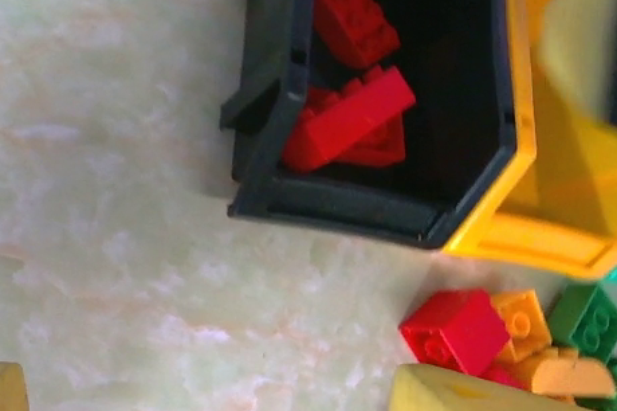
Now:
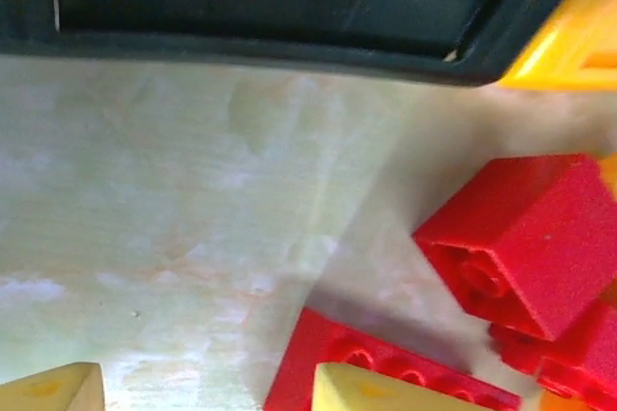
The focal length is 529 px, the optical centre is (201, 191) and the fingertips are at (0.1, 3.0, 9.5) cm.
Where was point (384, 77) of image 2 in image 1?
[385, 243]
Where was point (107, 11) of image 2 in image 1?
[284, 206]
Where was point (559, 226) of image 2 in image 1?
[473, 324]
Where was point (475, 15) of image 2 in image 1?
[431, 219]
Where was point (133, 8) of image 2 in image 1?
[294, 206]
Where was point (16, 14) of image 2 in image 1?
[253, 205]
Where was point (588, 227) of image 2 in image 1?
[486, 326]
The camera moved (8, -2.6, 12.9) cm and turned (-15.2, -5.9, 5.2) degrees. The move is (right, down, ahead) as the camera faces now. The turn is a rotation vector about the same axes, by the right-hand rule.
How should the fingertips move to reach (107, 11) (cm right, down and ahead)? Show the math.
In image 1: (284, 206)
Lens distortion: small
With the camera's turn undone = (284, 206) rotated by (15.2, 5.9, -5.2) degrees = (339, 51)
Disparity in x = 339 - 107 = 232 px
Pixels from centre = 339 - 201 = 138 px
Depth = (focal length × move right - pixels from centre × move ahead) / disparity = (529 × 8 - 138 × 12.9) / 232 = (4232 - 1780.2) / 232 = 2451.8 / 232 = 10.6 cm
Right of the camera = (x - centre x) × depth / focal length = (107 - 201) × 10.6 / 529 = -1.9 cm
Down from the camera = (y - centre y) × depth / focal length = (11 - 191) × 10.6 / 529 = -3.6 cm
Offset = (right, down, depth) - fingertips = (-1.9, -3.6, 10.6) - (0.1, 3.0, 9.5) = (-2.0, -6.6, 1.1) cm
Is that point where the fingertips would close? no
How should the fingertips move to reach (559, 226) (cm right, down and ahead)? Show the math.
In image 1: (473, 324)
Lens distortion: small
With the camera's turn undone = (473, 324) rotated by (15.2, 5.9, -5.2) degrees = (543, 156)
Disparity in y = 156 - 226 = -70 px
Pixels from centre = 156 - 191 = -35 px
Depth = (focal length × move down - pixels from centre × move ahead) / disparity = (529 × (-2.6) - (-35) × 12.9) / (-70) = (-1375.4 - (-451.5)) / (-70) = -923.9 / (-70) = 13.2 cm
Right of the camera = (x - centre x) × depth / focal length = (559 - 201) × 13.2 / 529 = 8.9 cm
Down from the camera = (y - centre y) × depth / focal length = (226 - 191) × 13.2 / 529 = 0.9 cm
Offset = (right, down, depth) - fingertips = (8.9, 0.9, 13.2) - (0.1, 3.0, 9.5) = (8.8, -2.1, 3.7) cm
Is that point where the fingertips would close? no
